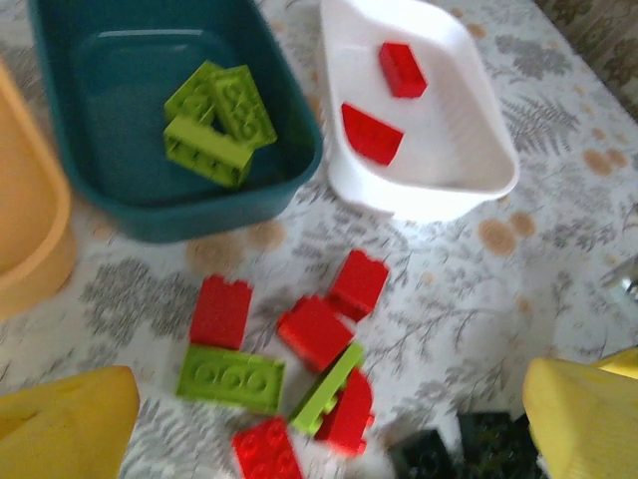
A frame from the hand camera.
- What sign is the dark teal container near (x=116, y=57)'s horizontal offset from centre if leftward counts as positive, positive or negative?
= positive
- After a horizontal flip (left swapped with right), which half of the image would the part of the orange tub near (x=25, y=194) be in, right or left?
= right
- To hold on to the part of the orange tub near (x=25, y=194) with a single half-width crop, which side should I cut away, left or right?
= right
